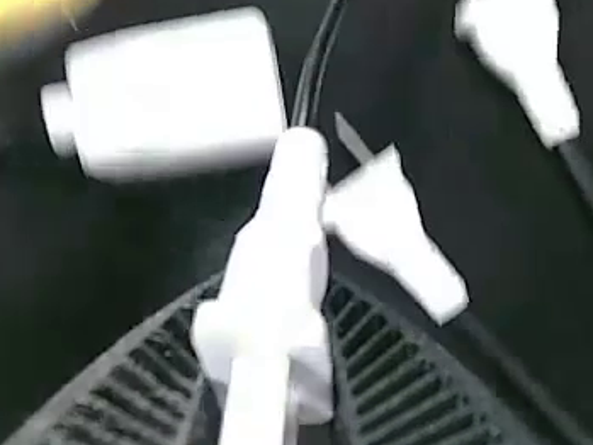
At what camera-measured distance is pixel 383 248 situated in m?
0.181

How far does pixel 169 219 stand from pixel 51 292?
3.4 centimetres

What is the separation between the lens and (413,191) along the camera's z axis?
7.31 inches

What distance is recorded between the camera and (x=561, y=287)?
18.0 centimetres

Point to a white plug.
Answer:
(294, 184)

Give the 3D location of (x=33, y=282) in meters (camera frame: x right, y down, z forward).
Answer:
(-0.065, 0.015, 0.196)

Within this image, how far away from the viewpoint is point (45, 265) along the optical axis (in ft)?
0.643

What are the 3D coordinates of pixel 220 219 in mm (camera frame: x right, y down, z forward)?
(-19, -1, 191)

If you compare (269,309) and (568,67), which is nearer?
(269,309)

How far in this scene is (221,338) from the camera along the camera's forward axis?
10.6cm

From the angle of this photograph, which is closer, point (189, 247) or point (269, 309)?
point (269, 309)

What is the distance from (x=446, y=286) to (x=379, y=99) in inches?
1.90

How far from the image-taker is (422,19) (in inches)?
7.45

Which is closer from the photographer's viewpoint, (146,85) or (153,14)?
(146,85)

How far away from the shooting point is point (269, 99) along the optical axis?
0.176 metres

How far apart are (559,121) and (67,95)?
117 mm

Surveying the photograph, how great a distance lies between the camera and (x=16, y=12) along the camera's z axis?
127 mm

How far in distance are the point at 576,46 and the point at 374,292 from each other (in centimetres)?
7.7
